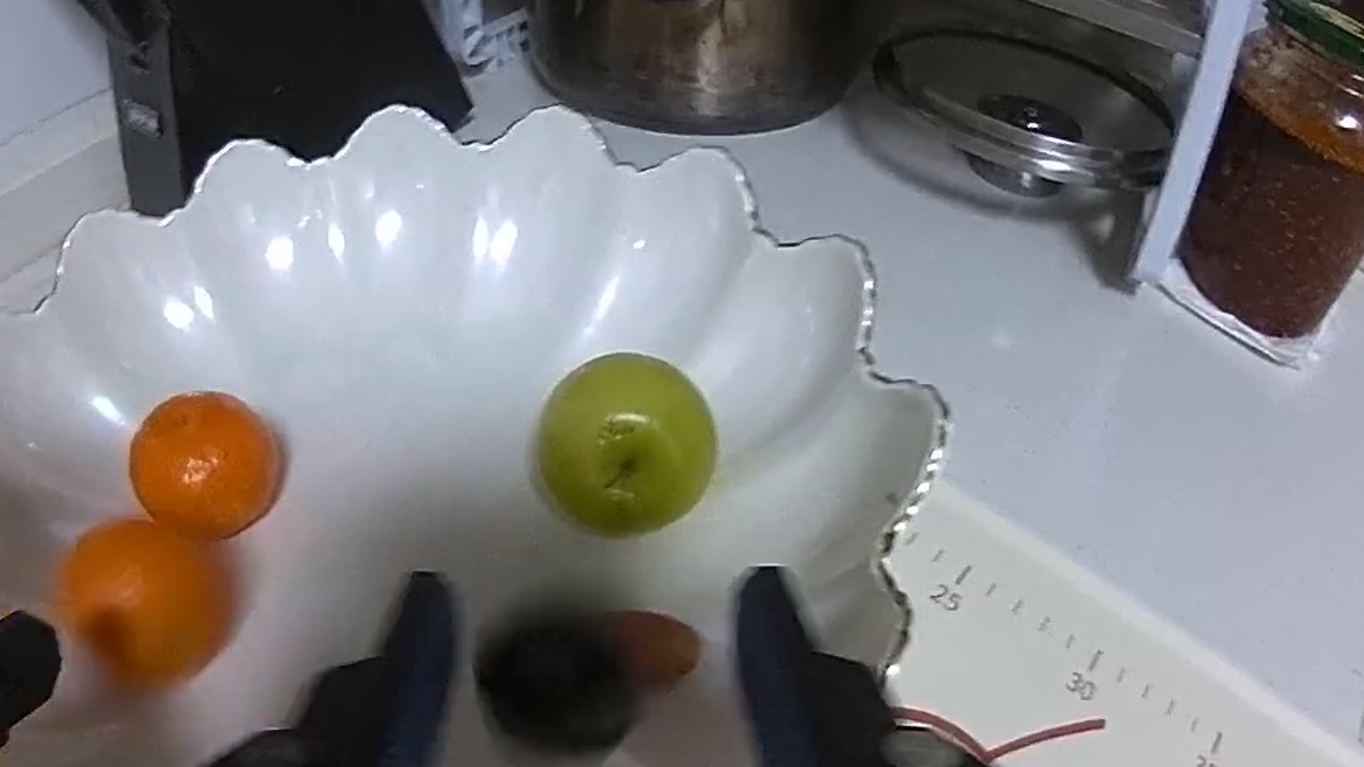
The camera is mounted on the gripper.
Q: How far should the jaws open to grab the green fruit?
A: 47 mm or so.
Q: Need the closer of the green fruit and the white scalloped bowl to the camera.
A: The green fruit is closest.
